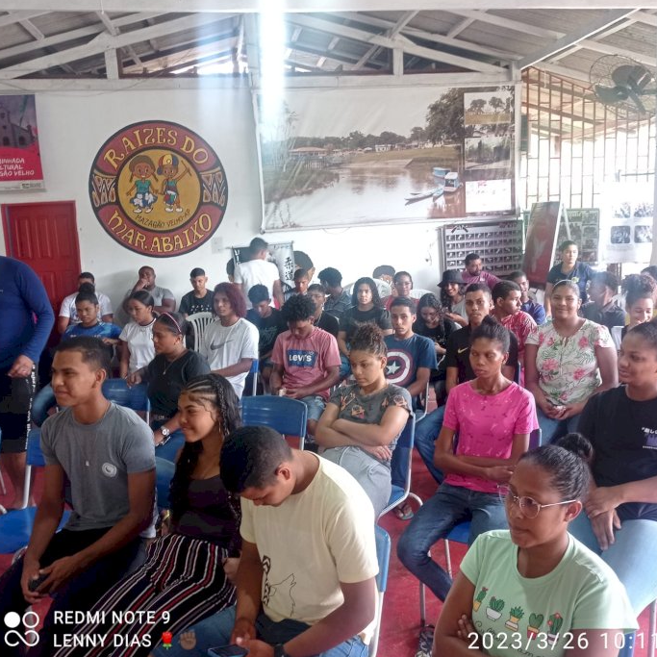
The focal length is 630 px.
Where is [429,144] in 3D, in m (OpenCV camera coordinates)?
(1.27, -2.31, 7.90)

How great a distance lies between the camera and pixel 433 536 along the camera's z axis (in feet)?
7.70

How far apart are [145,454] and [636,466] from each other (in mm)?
1704

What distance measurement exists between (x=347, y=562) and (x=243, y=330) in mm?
2684

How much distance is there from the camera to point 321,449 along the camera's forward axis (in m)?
2.96

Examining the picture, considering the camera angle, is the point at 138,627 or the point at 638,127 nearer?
the point at 138,627

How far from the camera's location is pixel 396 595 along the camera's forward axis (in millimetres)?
2751

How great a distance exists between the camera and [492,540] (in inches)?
62.0

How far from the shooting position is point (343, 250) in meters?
8.10

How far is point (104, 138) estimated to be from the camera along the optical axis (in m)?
7.53

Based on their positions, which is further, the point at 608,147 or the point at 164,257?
the point at 608,147

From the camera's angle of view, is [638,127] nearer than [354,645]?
No

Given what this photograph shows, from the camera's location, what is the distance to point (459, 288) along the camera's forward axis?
6202 mm

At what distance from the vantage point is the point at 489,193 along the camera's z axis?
8148mm

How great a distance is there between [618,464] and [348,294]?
409 centimetres

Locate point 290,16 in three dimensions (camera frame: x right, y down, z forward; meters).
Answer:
(-0.44, -3.62, 7.28)

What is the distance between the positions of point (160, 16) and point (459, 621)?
754 centimetres

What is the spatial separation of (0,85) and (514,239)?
6.50 meters

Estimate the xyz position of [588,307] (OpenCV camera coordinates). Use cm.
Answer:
(190, -16, 461)

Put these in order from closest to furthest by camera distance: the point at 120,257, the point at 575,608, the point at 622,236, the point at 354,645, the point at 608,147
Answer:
the point at 575,608 → the point at 354,645 → the point at 622,236 → the point at 120,257 → the point at 608,147

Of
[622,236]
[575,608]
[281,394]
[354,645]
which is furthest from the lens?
[622,236]

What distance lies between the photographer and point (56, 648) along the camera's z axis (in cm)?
186

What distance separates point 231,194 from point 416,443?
534cm
